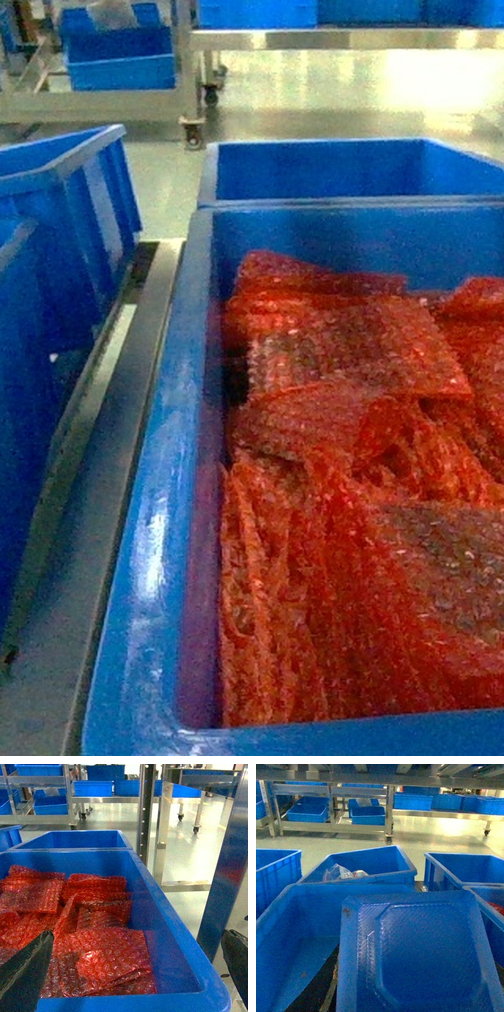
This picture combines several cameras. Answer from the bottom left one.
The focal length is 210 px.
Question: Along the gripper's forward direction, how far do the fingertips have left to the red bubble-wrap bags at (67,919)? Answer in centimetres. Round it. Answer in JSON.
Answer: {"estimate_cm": 21}

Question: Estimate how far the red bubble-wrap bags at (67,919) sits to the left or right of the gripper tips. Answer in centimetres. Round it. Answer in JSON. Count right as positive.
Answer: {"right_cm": -10}

